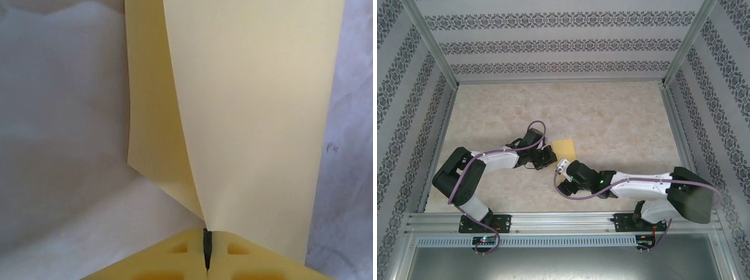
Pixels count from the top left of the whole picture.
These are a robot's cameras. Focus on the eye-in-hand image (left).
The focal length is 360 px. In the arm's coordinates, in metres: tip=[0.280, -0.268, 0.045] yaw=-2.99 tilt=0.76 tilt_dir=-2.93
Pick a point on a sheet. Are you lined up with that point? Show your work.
Sheet: pixel (256, 35)
Where the gripper would land, going straight down: (141, 198)
Offset right in the image ≈ 0.041 m
Offset up in the image ≈ 0.047 m
Image right, in the arm's axes = (cos(yaw), sin(yaw)) = (cos(-2.99), sin(-2.99)) = (-0.989, -0.151)
Image up, in the arm's axes = (-sin(yaw), cos(yaw)) = (0.151, -0.989)
Move = offset right × image right + offset up × image up = 0.041 × (-0.989, -0.151) + 0.047 × (0.151, -0.989) = (-0.033, -0.053) m
Target = tip + move = (0.280, -0.268) + (-0.033, -0.053) = (0.247, -0.321) m
Length of the move = √((-0.033)² + (-0.053)²) = 0.062 m
Lined up (within 0.02 m)? 0.062 ≥ 0.02, so no
